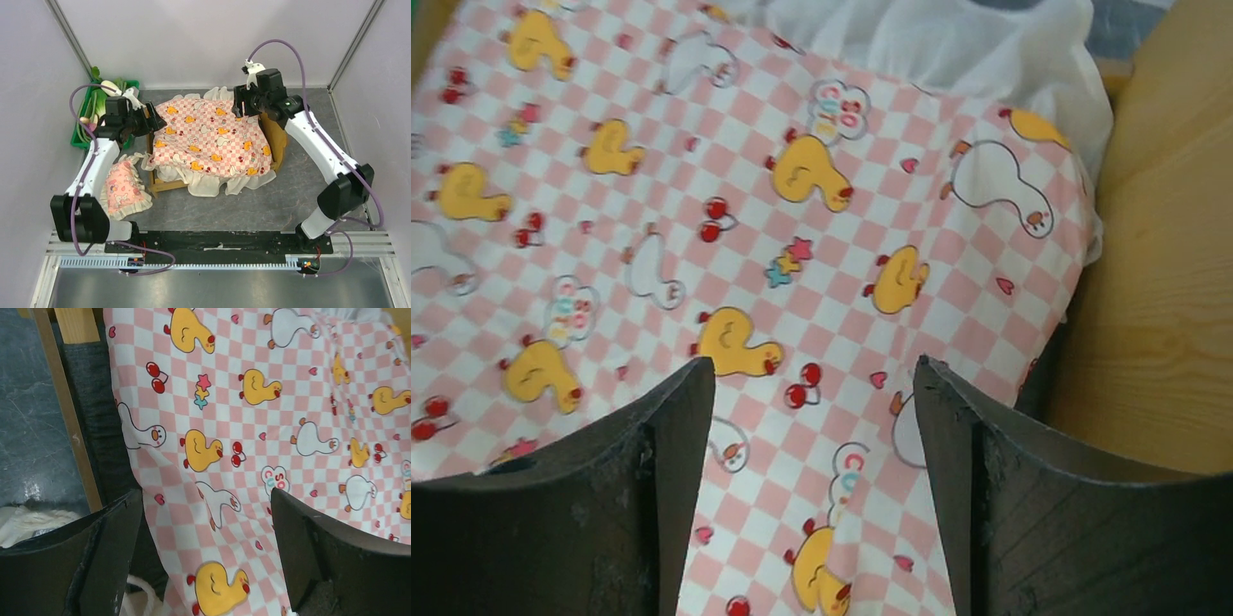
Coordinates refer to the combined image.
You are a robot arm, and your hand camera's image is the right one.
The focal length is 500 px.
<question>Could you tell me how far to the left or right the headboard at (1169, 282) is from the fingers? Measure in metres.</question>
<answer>Roughly 0.139 metres right for the headboard at (1169, 282).</answer>
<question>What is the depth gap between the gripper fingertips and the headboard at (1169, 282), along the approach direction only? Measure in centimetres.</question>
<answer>4.8 centimetres more.</answer>
